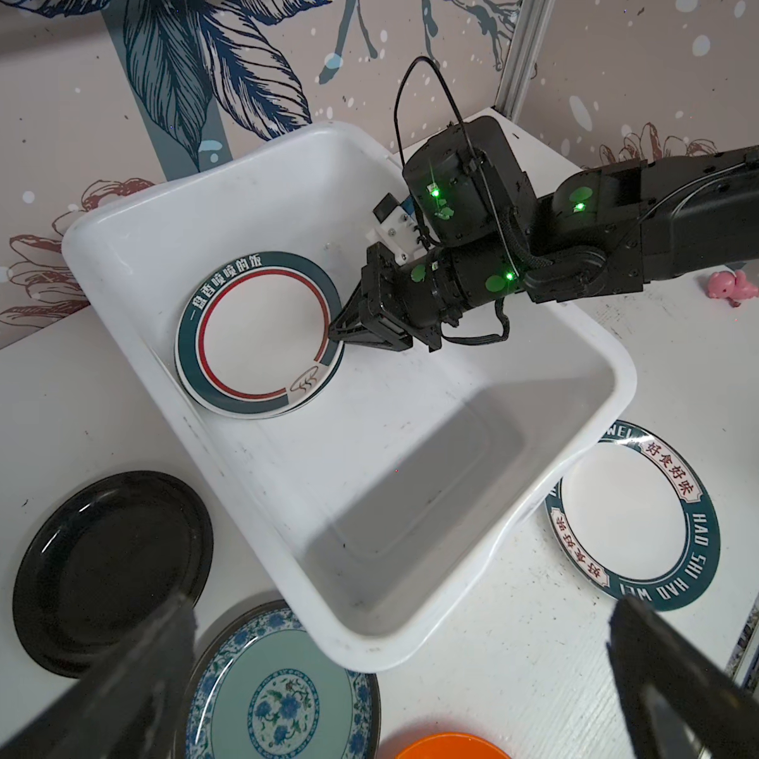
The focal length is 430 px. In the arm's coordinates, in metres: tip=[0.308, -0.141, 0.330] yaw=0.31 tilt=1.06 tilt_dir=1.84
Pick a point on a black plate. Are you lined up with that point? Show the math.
Black plate: at (111, 568)
Going straight down, the gripper lands at: (370, 655)
Offset right in the image: about -0.220 m
Offset up in the image: about 0.066 m
Image right, in the arm's axes = (cos(yaw), sin(yaw)) = (cos(0.31), sin(0.31)) = (0.952, 0.305)
Image up, in the arm's axes = (-sin(yaw), cos(yaw)) = (-0.305, 0.952)
Move = offset right * image right + offset up * image up = -0.220 * (0.952, 0.305) + 0.066 * (-0.305, 0.952) = (-0.230, -0.004) m
Target = tip + move = (0.308, -0.141) + (-0.230, -0.004) = (0.078, -0.145) m
Distance to move = sqrt((-0.230)^2 + (-0.004)^2) = 0.230 m
Lined up (within 0.02 m)? 0.230 >= 0.02, so no
